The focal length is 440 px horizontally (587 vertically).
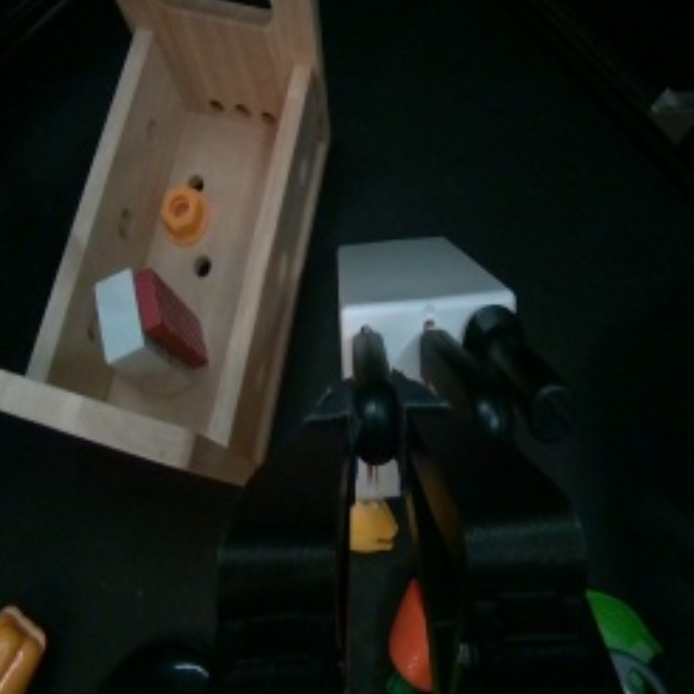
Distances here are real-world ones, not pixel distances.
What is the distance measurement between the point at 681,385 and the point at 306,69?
0.933ft

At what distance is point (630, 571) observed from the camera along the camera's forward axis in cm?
26.7

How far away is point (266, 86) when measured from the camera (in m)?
0.29

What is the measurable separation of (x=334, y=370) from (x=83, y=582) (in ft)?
0.62

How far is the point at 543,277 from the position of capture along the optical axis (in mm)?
308

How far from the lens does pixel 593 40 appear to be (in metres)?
0.33

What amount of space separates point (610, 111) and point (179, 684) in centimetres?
41.4

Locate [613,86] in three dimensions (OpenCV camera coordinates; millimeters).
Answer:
(198, -146, 325)

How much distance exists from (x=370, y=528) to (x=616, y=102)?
293mm

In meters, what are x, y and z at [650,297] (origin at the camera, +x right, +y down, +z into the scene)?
(0.209, -0.026, 0.301)

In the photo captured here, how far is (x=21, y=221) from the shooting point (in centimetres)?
33.5

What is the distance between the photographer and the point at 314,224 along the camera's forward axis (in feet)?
1.06

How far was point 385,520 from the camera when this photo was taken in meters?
0.26

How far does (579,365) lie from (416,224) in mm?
133

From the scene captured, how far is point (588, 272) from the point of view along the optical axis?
30.8 centimetres

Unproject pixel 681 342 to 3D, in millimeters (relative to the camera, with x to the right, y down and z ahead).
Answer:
(225, -2, 294)

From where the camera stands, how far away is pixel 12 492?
296 millimetres
